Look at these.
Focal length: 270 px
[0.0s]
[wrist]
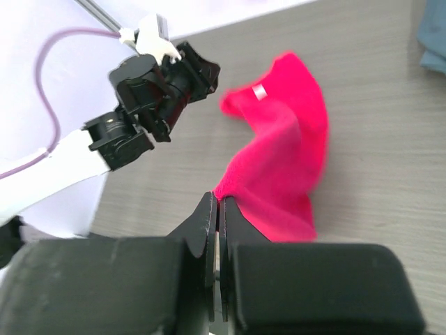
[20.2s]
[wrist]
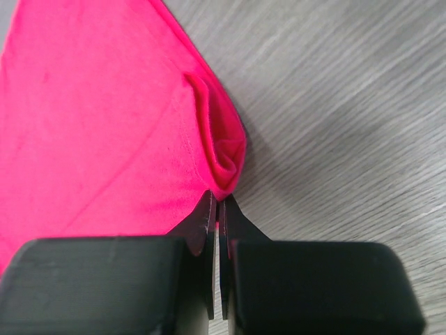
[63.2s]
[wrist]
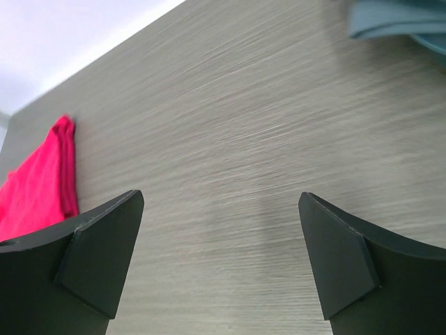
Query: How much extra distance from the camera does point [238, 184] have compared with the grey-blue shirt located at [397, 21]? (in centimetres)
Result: ~12.6 cm.
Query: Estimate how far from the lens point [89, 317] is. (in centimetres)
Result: ~9.4 cm.
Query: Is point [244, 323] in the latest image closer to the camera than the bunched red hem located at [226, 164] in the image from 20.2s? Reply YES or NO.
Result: NO.
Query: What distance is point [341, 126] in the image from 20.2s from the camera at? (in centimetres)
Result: ~14.0 cm.
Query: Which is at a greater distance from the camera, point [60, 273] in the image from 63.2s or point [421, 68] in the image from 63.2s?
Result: Point [421, 68] in the image from 63.2s.
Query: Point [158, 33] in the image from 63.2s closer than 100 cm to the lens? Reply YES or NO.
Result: YES.
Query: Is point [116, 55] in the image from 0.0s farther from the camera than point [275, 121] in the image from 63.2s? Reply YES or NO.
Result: YES.
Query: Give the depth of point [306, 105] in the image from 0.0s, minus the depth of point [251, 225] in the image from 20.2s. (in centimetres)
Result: 50.6 cm.
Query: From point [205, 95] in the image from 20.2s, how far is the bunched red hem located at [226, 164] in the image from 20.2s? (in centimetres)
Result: ~5.1 cm.
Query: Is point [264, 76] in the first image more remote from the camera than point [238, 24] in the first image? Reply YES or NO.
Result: NO.
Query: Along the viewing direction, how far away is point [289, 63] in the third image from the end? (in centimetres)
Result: ~66.2 cm.
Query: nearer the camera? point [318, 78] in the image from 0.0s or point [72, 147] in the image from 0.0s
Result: Point [72, 147] in the image from 0.0s.
